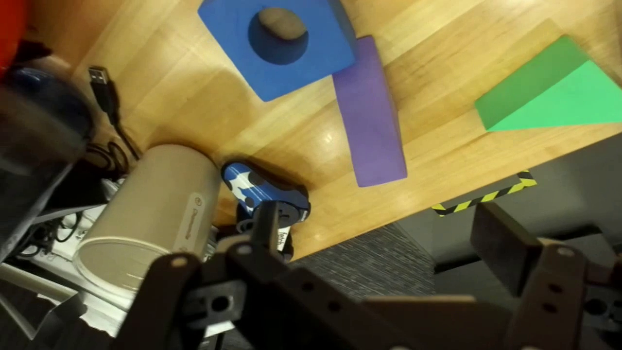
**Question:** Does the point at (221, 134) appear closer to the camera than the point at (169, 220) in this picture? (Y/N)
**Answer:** N

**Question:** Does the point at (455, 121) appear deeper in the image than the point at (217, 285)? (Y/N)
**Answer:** Y

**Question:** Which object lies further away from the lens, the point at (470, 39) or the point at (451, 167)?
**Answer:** the point at (451, 167)

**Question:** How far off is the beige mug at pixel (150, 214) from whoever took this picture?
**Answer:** around 28.4 cm

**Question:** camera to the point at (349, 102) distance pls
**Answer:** around 25.9 cm

